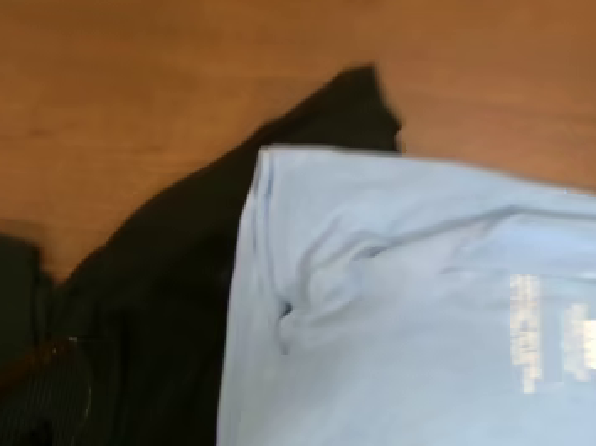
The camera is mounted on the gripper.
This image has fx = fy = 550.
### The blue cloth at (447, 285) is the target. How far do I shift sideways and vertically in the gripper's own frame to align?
right 3.4 in, then down 9.2 in

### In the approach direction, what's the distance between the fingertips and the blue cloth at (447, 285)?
about 12.8 in

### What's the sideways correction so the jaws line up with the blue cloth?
right 3.4 in

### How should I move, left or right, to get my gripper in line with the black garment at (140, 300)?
left

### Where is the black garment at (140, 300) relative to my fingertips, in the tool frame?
left 7.0 in, then down 8.9 in, then forward 11.6 in

